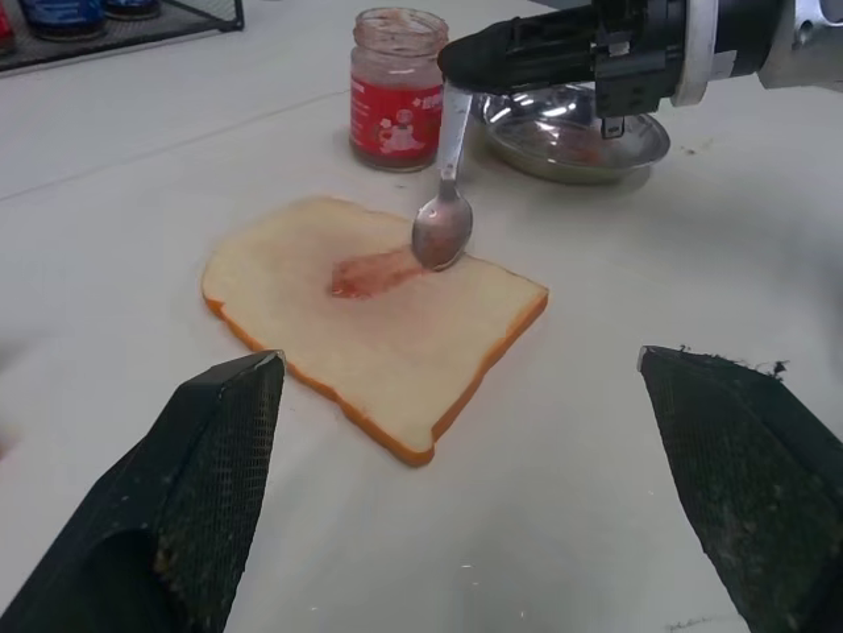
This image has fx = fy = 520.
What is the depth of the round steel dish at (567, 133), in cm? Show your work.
Physical span ~ 12.5 cm
Edges: (484, 133), (667, 133)
Span in the image = 667 - 484 = 183 px
Distance = focal length * physical span / span in the image = 520 * 12.5 / 183 = 35.5 cm
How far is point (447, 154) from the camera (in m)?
0.263
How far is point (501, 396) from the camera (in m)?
0.207
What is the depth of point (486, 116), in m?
0.370
